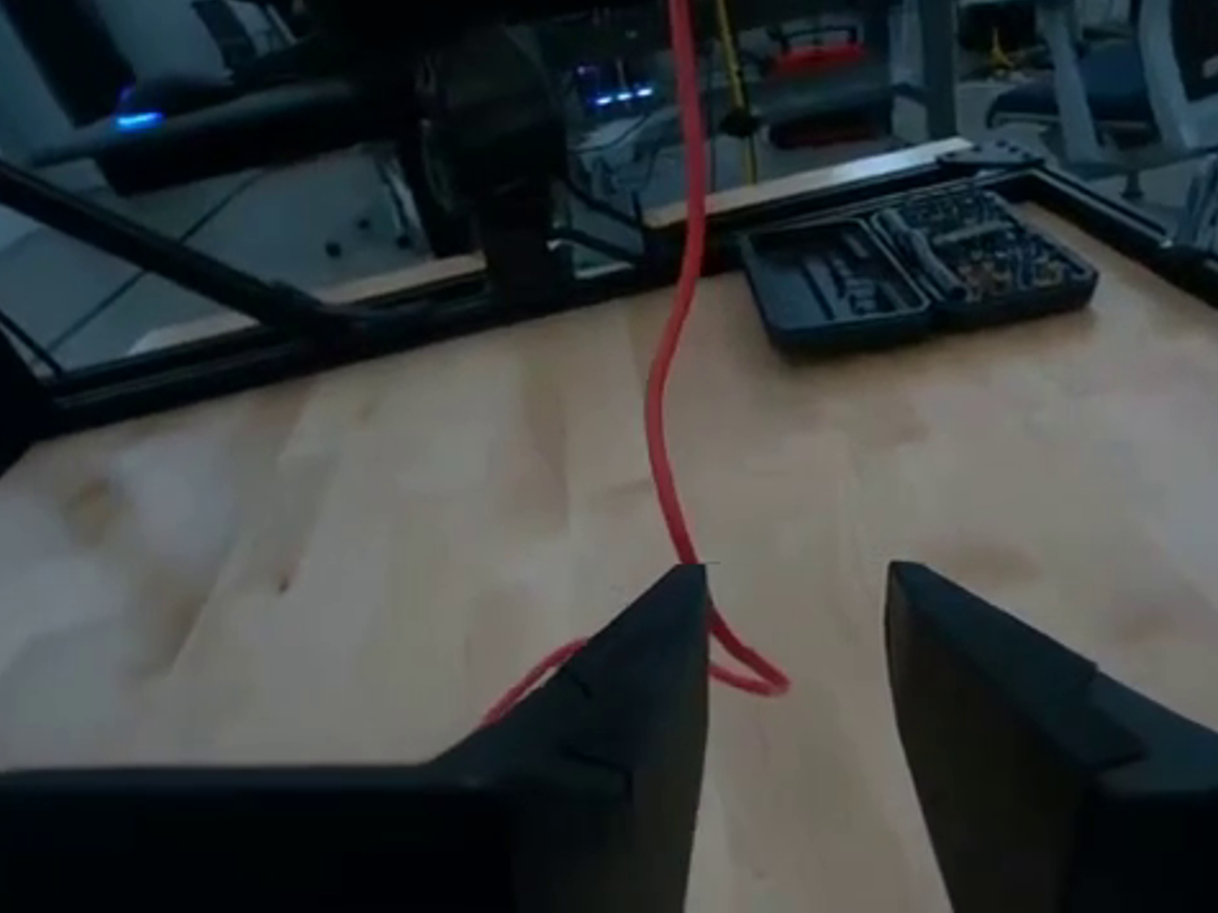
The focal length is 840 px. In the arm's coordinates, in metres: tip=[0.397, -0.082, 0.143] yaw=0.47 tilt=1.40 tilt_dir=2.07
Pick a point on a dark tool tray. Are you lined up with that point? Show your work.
Dark tool tray: at (919, 260)
Where the gripper would land if lowered straight down: below the picture
Gap right in the picture ~ 0.092 m
Gap up in the picture ~ 0.394 m
Picture right, in the arm's axes = (cos(yaw), sin(yaw)) = (cos(0.47), sin(0.47)) = (0.892, 0.453)
Picture up, in the arm's axes = (-sin(yaw), cos(yaw)) = (-0.453, 0.892)
Move = gap right * picture right + gap up * picture up = 0.092 * (0.892, 0.453) + 0.394 * (-0.453, 0.892) = (-0.096, 0.393) m
Goal = tip + move = (0.397, -0.082) + (-0.096, 0.393) = (0.301, 0.311) m
Length of the move = sqrt((-0.096)**2 + 0.393**2) = 0.405 m
Lined up (within 0.02 m)? 0.405 >= 0.02, so no
